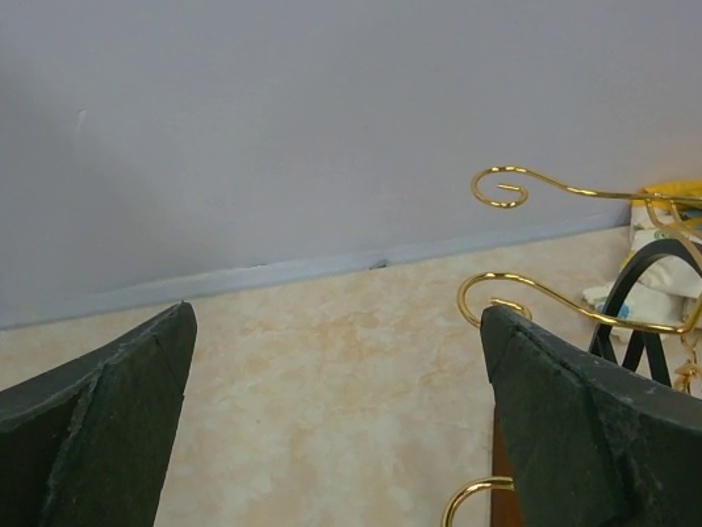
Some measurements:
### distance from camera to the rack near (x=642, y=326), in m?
Around 0.337 metres

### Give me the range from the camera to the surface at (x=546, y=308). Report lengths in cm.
Around 61.3 centimetres

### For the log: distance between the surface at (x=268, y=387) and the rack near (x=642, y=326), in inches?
Around 14.5 inches

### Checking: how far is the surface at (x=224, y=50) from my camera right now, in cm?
Around 48.7 centimetres

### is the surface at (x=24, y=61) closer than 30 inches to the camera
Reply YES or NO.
YES

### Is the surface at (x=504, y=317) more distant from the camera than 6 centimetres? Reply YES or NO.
YES

